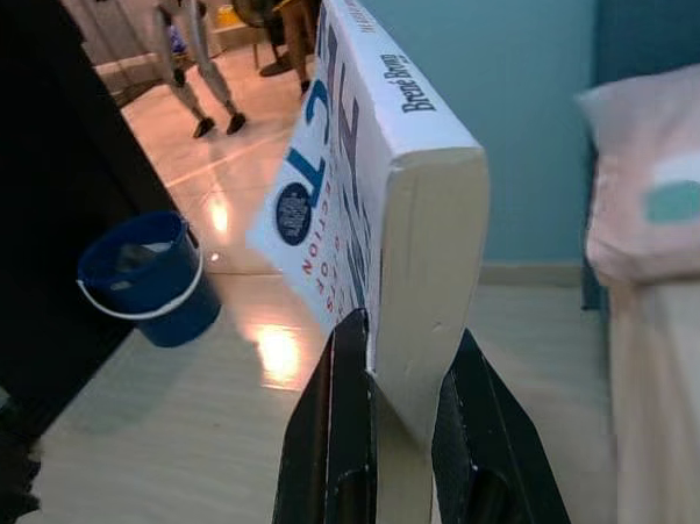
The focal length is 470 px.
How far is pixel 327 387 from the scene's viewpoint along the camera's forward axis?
7.5cm

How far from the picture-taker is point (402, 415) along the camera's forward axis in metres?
0.081

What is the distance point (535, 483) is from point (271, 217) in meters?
0.157

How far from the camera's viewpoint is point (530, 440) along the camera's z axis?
69mm

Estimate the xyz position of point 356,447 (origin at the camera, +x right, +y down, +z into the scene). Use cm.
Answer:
(0.1, 2.6, 6.5)

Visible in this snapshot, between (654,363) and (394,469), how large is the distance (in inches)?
18.25

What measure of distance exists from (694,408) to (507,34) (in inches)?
27.59

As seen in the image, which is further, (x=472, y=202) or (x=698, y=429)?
(x=698, y=429)

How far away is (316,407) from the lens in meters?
0.072

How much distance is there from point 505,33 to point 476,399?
91.8 cm

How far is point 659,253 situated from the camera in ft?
1.606

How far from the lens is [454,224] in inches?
2.53

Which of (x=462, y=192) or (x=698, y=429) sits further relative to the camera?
(x=698, y=429)

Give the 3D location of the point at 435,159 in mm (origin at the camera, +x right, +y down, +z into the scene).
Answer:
(11, -13, 61)

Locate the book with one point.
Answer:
(369,208)

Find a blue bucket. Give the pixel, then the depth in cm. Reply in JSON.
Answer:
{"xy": [142, 274], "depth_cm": 119.1}

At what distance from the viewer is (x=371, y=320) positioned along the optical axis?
0.076 meters

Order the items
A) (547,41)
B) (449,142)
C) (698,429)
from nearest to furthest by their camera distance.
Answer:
(449,142) → (698,429) → (547,41)

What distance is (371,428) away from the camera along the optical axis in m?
0.068
